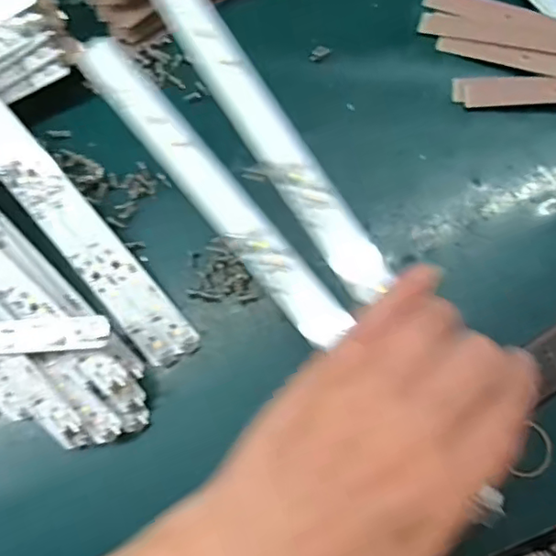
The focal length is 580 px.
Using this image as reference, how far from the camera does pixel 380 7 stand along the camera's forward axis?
0.393m

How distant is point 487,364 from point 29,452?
0.276m

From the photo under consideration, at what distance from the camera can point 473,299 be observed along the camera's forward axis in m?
0.345

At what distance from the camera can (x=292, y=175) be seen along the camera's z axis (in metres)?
0.260

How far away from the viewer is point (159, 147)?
28.6 cm

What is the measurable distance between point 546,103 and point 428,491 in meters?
0.277

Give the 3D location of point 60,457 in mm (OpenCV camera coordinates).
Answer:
(-125, 103, 355)

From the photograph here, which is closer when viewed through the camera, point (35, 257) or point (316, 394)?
point (316, 394)

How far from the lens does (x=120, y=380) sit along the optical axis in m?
0.334

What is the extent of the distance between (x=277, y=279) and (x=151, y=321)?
0.427 ft

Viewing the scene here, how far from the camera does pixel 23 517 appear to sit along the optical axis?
35.3 cm

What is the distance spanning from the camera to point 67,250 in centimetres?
36.6

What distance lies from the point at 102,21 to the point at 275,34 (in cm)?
12.0

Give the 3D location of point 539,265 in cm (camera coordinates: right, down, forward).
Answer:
(16.2, -0.8, 34.8)

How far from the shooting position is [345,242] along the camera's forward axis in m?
0.251

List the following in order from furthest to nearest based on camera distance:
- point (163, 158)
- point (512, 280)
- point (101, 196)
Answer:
1. point (101, 196)
2. point (512, 280)
3. point (163, 158)

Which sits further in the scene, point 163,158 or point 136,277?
point 136,277

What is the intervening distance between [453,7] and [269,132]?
8.29 inches

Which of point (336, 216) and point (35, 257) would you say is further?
point (35, 257)

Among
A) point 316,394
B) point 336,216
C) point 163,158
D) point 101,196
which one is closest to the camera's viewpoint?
point 316,394

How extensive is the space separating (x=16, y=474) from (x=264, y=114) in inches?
10.05

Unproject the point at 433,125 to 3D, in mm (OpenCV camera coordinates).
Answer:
(104, -102, 374)

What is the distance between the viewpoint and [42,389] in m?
0.340
